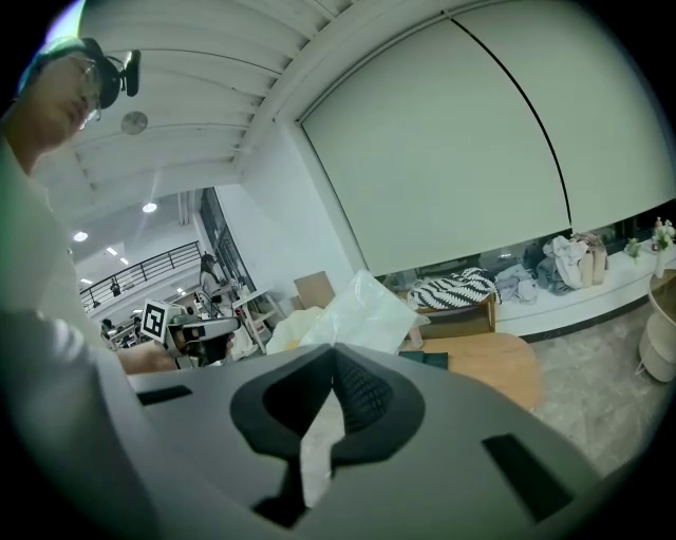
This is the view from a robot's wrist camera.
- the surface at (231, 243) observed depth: 3.73 m.
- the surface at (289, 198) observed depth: 1.60 m.
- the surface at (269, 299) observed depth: 2.12 m.
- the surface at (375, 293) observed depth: 0.13 m.
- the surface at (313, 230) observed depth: 1.57 m.
